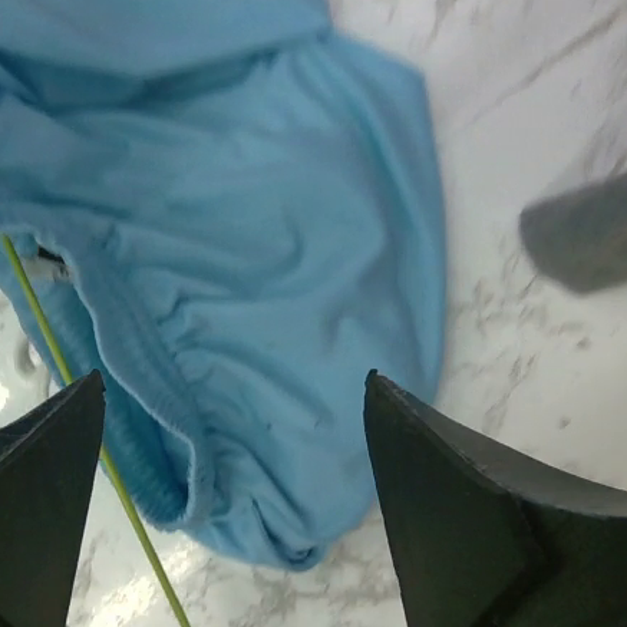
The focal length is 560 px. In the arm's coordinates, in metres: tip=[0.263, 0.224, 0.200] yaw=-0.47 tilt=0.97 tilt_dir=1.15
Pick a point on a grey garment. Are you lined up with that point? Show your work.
Grey garment: at (621, 228)
Going straight down, the gripper lands at: (260, 380)
Gap right in the picture ~ 0.176 m
Gap up in the picture ~ 0.070 m
Picture right, in the arm's axes = (cos(yaw), sin(yaw)) = (cos(-0.47), sin(-0.47)) = (0.892, -0.453)
Picture up, in the arm's axes = (-sin(yaw), cos(yaw)) = (0.453, 0.892)
Move = gap right * picture right + gap up * picture up = 0.176 * (0.892, -0.453) + 0.070 * (0.453, 0.892) = (0.189, -0.017) m
Target = tip + move = (0.263, 0.224) + (0.189, -0.017) = (0.452, 0.207) m
Length of the move = sqrt(0.189**2 + (-0.017)**2) = 0.190 m
Lined up (within 0.02 m)? 0.190 >= 0.02, so no
